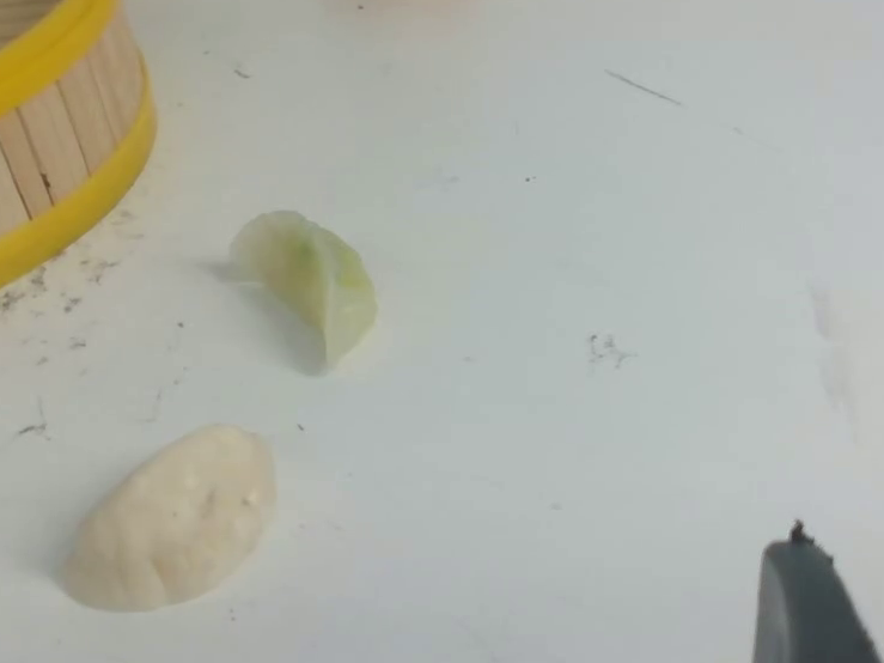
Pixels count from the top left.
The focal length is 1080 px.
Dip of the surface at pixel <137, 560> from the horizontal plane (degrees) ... 64
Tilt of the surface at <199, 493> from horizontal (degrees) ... 44
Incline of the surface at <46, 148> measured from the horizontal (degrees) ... 86
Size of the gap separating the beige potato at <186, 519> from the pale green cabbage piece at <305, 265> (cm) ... 5
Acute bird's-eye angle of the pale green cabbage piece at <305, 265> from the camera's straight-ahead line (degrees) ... 34
